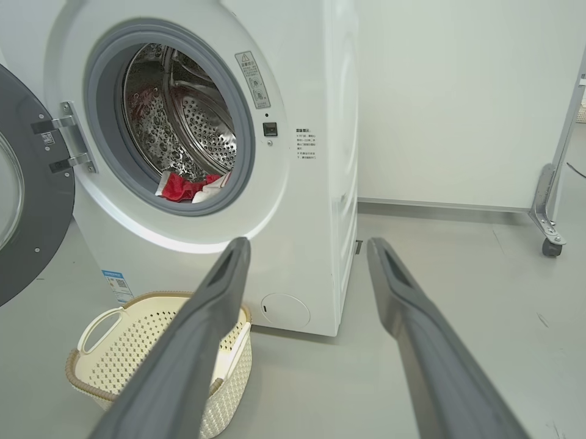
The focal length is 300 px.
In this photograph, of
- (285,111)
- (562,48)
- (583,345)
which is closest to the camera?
(285,111)

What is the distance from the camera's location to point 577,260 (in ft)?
2.756

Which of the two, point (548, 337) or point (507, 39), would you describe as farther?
point (507, 39)

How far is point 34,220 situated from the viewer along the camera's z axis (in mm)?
517

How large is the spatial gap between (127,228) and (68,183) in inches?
5.13

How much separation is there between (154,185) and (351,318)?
53.2 centimetres

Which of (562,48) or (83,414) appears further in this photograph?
(562,48)

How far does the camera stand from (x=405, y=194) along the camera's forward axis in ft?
3.482

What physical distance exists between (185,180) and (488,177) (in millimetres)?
901

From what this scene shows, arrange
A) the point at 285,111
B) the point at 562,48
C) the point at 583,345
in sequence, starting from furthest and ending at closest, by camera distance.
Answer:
the point at 562,48
the point at 583,345
the point at 285,111

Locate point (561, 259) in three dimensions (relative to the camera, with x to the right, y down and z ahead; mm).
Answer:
(780, 115, 852)

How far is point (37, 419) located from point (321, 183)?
0.692m

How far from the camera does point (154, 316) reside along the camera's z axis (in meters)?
0.639

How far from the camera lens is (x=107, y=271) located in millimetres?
730

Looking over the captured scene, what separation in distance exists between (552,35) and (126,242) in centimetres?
111.6

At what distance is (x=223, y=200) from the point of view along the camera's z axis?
0.557 meters

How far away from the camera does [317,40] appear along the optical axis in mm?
389

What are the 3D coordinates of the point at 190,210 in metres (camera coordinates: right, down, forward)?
(-0.195, -0.018, 0.588)

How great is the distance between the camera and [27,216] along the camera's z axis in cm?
50.6

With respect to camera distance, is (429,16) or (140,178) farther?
(429,16)

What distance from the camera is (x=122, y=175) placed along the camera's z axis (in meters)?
0.597

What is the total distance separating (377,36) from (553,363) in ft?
2.906

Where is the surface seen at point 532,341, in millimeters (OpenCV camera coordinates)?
(511, 260, 615)
